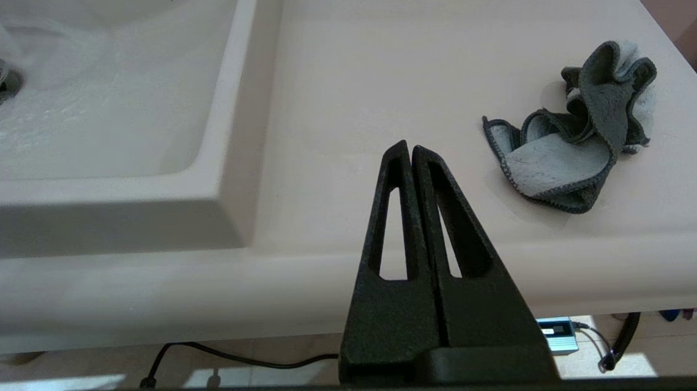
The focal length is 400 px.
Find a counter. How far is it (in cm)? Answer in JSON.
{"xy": [390, 73], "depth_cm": 34.4}
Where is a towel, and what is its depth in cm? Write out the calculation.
Position in the image: (573, 134)
Edges: (508, 180), (635, 102)
Size in the image = sqrt((635 - 508)**2 + (180 - 102)**2) = 149 px
Actual size ~ 9.7 cm
Distance from the camera = focal length * actual size / size in the image = 400 * 9.7 / 149 = 26.0 cm
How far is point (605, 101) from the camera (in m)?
0.249
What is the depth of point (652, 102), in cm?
28.4
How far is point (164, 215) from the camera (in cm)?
20.5
